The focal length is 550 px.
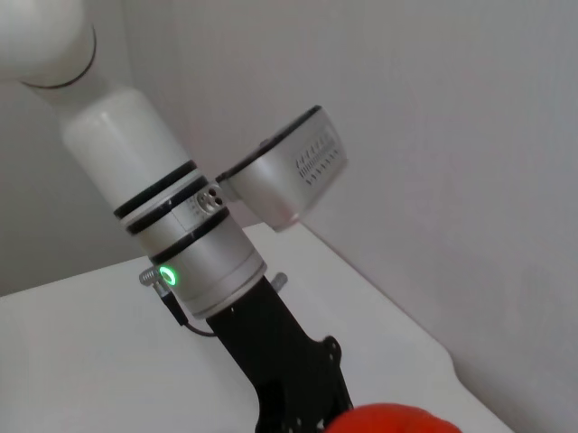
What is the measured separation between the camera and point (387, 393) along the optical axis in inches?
22.67

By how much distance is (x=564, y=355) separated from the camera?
500mm

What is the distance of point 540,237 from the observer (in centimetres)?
48.3

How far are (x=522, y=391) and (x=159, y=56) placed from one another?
0.92 m

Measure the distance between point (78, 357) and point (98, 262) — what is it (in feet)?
2.00

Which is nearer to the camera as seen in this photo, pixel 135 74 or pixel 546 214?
pixel 546 214

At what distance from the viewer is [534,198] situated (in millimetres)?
476

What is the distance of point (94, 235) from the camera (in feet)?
3.85

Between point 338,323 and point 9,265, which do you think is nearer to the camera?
point 338,323

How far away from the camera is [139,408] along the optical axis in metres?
0.57

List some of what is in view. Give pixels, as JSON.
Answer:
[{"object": "orange", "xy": [392, 419]}]

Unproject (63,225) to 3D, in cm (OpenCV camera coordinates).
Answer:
(-47.4, 1.5, 112.8)

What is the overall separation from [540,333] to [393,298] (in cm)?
21.9

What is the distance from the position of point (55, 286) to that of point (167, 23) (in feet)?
1.84

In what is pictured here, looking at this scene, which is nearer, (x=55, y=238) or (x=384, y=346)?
(x=384, y=346)

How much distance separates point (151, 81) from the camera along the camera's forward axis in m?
1.20

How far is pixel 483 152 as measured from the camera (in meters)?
0.51

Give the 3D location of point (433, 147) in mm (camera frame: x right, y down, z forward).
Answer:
(142, -73, 565)
